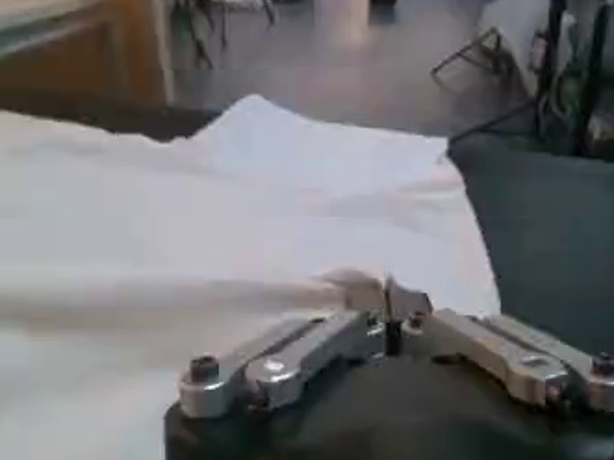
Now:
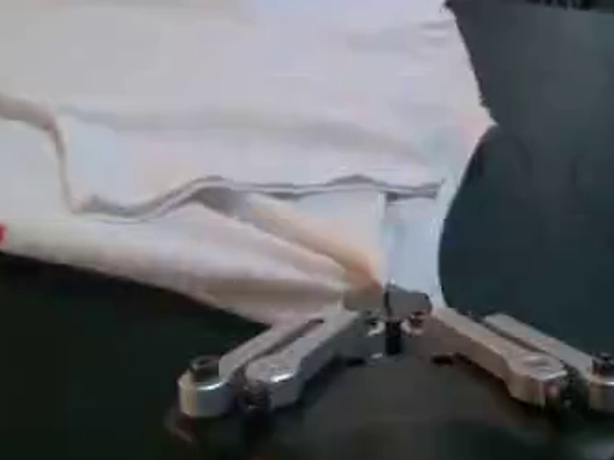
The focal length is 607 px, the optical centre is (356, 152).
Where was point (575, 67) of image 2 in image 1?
[602, 251]
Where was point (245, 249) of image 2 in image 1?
out of view
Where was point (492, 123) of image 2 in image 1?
hidden
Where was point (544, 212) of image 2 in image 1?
out of view
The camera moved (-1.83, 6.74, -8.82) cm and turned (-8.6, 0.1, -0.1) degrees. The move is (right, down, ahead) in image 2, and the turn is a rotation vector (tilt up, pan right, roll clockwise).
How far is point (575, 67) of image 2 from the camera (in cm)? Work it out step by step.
Match in image 1: (602, 251)
Lens distortion: small
With the camera's turn undone = (602, 251) rotated by (8.6, -0.1, 0.1) degrees = (597, 159)
Parallax in y = 159 - 67 = 92 px
Pixels from centre = 159 - 152 = 7 px
Depth = (focal length * move down - pixels from centre * move ahead) / parallax = (607 * 6.74 - 7 * (-8.82)) / 92 = (4091.18 - (-61.74)) / 92 = 4152.92 / 92 = 45.1 cm
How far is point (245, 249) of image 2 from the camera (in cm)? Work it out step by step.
Match in image 1: out of view, so can't triangulate
Depth ≈ 25.1 cm
